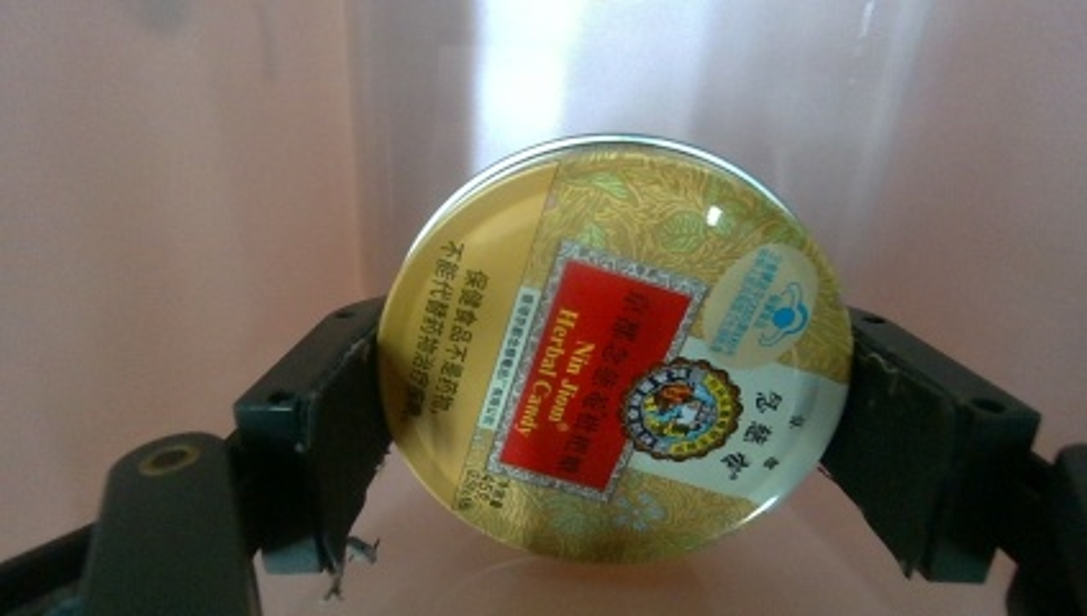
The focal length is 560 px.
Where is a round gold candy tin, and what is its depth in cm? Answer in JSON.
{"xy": [616, 345], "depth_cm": 7.9}
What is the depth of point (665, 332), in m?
0.078
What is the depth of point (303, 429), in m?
0.066
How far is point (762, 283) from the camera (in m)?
0.076
